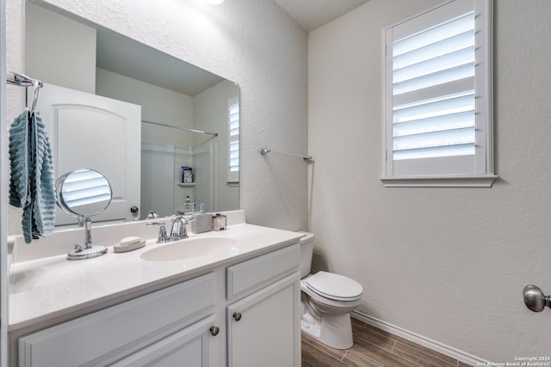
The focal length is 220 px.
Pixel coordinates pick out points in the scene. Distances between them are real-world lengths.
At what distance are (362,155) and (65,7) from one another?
183cm

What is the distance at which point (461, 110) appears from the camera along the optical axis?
4.46ft

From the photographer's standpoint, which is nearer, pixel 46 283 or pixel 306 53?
pixel 46 283

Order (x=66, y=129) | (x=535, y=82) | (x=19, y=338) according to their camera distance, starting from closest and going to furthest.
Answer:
(x=19, y=338)
(x=66, y=129)
(x=535, y=82)

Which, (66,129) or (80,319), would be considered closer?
(80,319)

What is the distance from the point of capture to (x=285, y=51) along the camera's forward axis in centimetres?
190

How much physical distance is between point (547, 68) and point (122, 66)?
7.03ft

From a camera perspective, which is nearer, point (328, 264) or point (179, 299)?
point (179, 299)

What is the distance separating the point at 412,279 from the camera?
1562 mm

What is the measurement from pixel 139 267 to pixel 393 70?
75.3 inches

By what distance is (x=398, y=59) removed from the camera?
1596 millimetres

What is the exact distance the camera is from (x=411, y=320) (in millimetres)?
1563

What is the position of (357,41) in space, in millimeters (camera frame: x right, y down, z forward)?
(664, -1147, 1804)

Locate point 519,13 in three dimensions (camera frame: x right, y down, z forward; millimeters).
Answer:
(1340, -936, 1227)

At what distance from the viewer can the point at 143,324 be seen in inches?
24.0

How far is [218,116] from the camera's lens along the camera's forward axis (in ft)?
4.73

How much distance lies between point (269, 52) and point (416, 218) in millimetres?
1647

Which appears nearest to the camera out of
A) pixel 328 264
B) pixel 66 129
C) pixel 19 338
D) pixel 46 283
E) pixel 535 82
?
pixel 19 338

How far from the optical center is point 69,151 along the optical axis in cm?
90

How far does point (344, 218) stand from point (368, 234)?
22 centimetres

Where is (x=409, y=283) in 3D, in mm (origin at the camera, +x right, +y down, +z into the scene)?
(944, 704, 1576)

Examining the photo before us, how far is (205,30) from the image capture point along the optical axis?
4.41 feet

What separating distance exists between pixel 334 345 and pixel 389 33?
2.22 m
